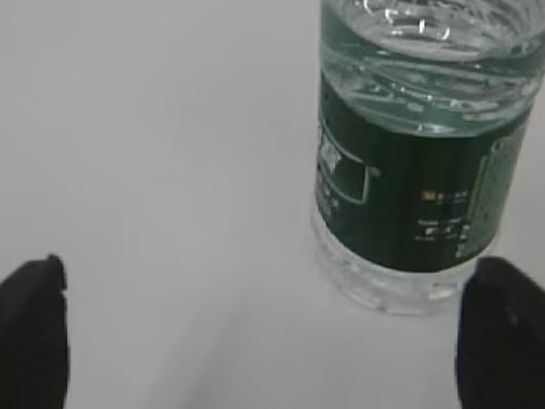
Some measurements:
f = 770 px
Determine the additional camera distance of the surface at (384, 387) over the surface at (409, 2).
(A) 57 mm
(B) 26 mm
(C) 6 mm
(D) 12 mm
(A)
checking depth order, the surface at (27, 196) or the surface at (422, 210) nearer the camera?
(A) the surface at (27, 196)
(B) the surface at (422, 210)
(B)
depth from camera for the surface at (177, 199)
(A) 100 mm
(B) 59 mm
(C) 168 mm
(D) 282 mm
(D)
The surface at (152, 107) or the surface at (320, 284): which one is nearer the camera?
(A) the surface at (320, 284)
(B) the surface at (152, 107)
(A)
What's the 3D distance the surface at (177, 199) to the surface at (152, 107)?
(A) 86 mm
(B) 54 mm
(B)
